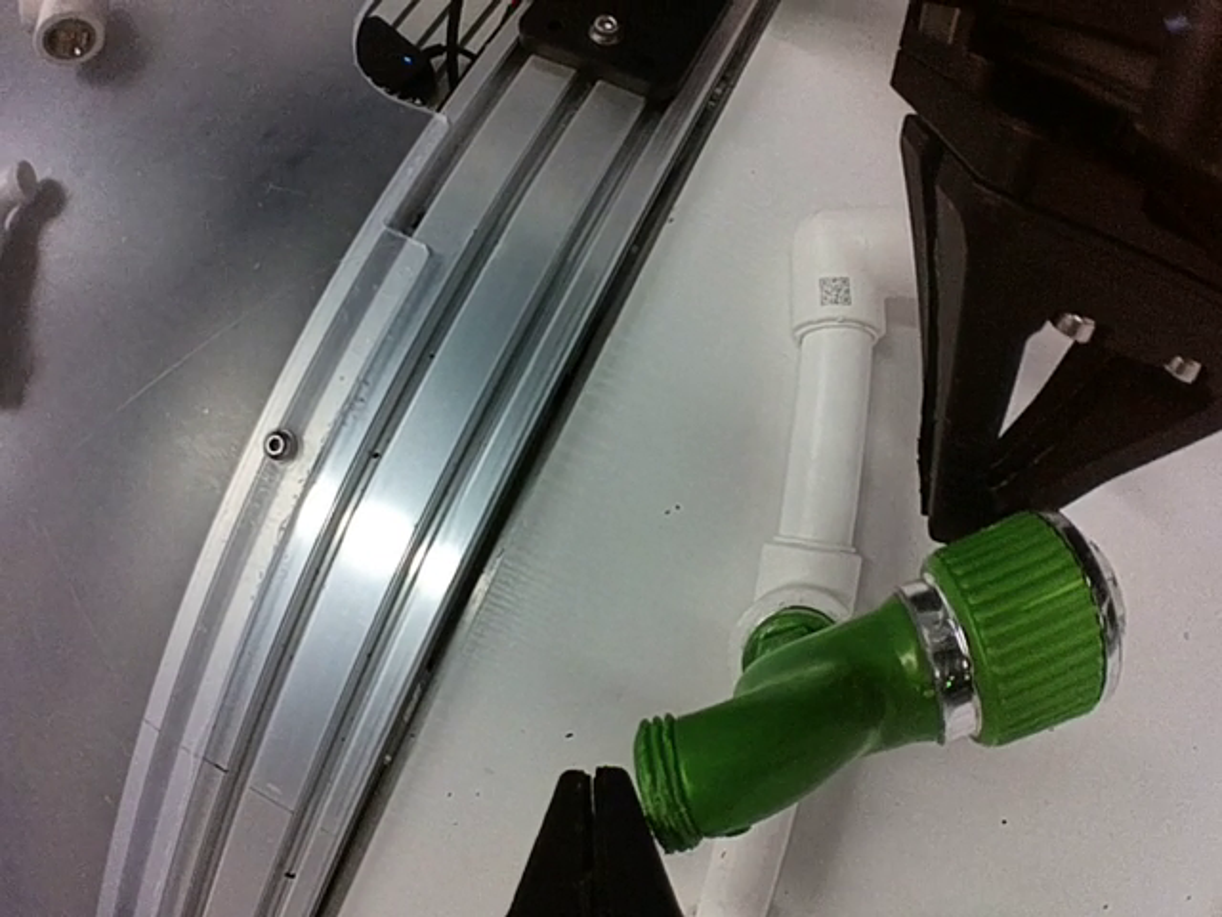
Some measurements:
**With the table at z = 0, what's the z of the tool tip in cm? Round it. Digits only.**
13

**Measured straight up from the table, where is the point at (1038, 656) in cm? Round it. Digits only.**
15

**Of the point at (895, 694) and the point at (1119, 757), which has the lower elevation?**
point at (1119, 757)

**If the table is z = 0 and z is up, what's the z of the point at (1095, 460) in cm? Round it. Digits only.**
14

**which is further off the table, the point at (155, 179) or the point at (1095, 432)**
point at (1095, 432)

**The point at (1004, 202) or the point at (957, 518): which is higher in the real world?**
point at (1004, 202)

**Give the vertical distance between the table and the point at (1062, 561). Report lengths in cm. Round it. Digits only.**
15

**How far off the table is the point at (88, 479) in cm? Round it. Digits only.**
0

